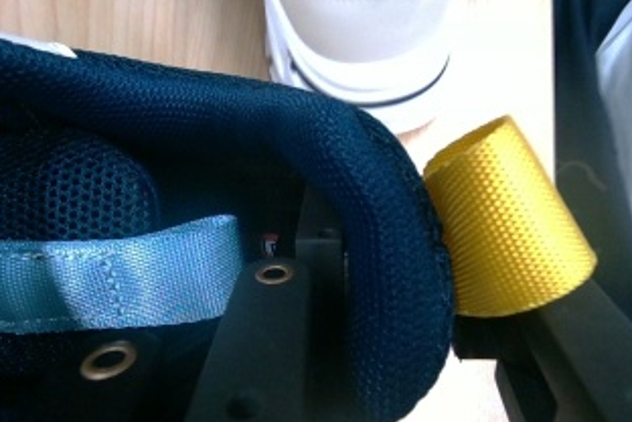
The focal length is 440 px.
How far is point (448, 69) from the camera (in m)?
0.194
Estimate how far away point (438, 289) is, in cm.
7.6
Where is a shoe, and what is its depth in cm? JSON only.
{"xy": [357, 31], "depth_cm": 15.8}
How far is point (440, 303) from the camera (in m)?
0.075
